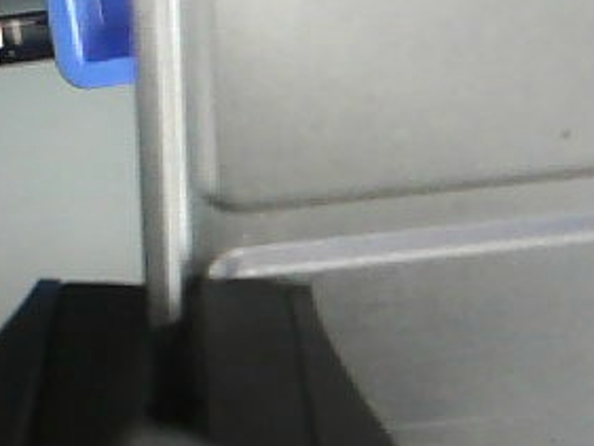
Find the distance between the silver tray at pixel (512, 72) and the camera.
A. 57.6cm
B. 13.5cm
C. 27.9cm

B.

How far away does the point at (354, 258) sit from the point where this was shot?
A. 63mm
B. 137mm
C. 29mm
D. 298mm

B.

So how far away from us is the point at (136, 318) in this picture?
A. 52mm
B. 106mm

B.

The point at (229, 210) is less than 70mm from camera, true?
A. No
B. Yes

A.

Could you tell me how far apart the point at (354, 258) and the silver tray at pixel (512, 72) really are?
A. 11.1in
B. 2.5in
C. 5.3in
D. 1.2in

D.

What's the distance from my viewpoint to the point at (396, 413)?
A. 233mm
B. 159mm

B.

